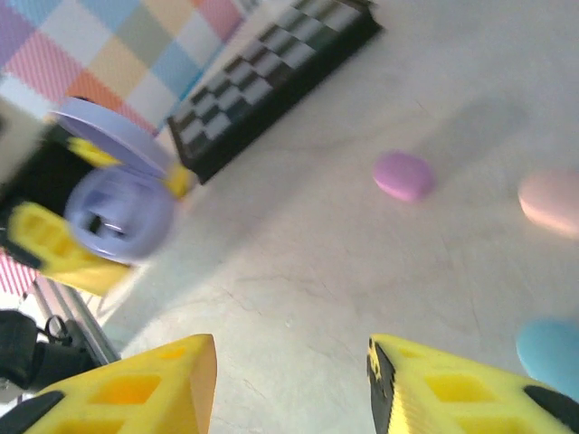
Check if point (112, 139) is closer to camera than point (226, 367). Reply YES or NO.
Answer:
YES
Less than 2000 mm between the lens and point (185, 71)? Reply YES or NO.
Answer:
YES
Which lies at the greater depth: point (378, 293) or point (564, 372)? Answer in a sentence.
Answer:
Given point (378, 293) and point (564, 372), the farther one from the lens is point (378, 293).
